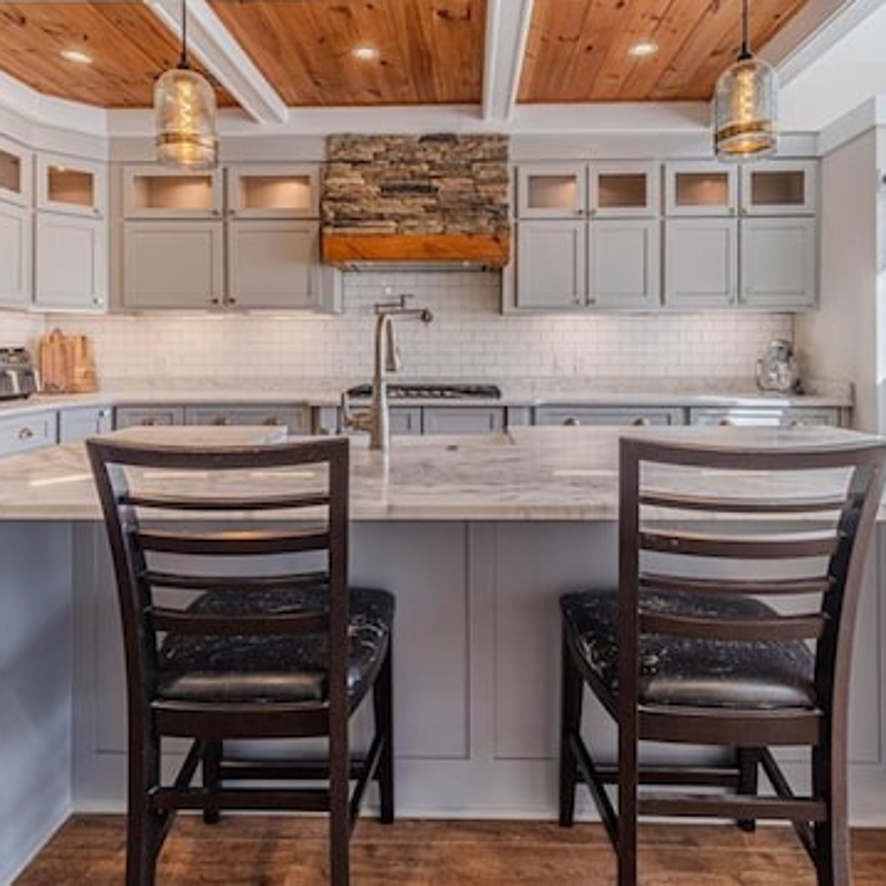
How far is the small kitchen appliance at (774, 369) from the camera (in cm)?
433.2
